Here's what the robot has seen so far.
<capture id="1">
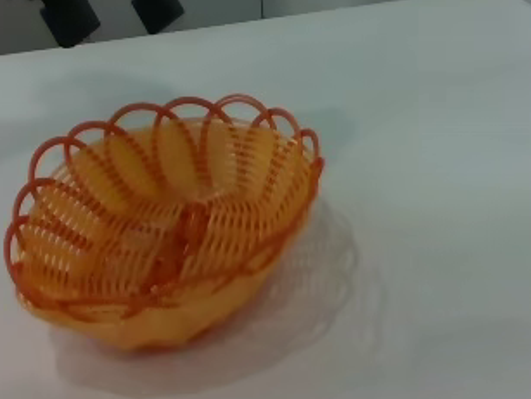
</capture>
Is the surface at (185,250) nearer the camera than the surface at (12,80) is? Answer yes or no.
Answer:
yes
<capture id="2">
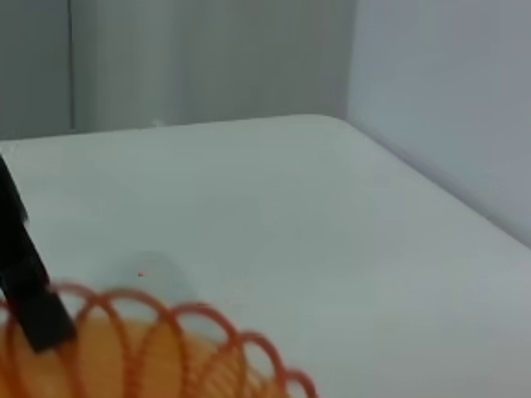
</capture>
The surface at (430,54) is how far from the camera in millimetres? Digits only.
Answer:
744
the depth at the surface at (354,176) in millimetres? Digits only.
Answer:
740
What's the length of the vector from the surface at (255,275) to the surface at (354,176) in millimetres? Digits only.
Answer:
166
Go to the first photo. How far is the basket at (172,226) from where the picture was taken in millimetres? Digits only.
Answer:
509
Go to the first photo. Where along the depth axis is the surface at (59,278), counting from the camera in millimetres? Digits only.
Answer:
462
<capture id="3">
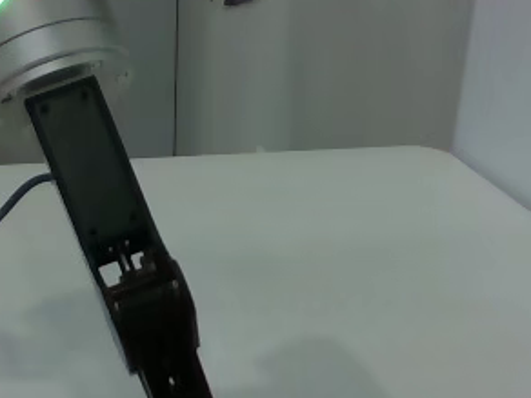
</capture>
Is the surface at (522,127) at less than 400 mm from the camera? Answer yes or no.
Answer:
no
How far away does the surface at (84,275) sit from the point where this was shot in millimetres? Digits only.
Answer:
553
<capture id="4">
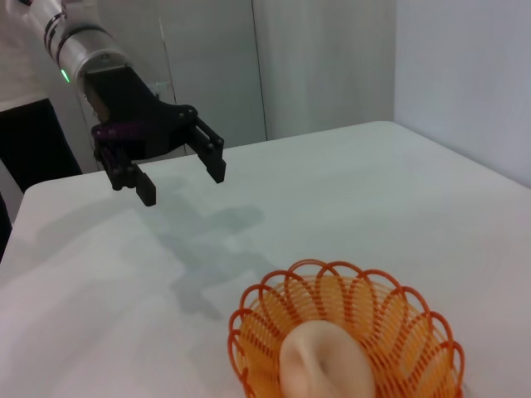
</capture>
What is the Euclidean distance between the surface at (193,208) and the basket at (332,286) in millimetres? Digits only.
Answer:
261
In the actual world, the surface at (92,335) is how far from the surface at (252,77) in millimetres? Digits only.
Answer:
1419
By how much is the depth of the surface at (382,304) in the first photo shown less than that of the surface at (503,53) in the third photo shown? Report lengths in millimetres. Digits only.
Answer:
324
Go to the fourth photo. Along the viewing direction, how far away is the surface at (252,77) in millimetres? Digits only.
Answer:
1718
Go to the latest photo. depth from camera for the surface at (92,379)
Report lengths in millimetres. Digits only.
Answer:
362
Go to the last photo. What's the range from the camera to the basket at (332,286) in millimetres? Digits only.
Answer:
382
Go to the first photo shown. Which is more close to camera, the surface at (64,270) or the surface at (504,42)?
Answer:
surface at (64,270)
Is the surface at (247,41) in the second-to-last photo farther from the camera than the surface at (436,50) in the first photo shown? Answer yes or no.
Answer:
yes
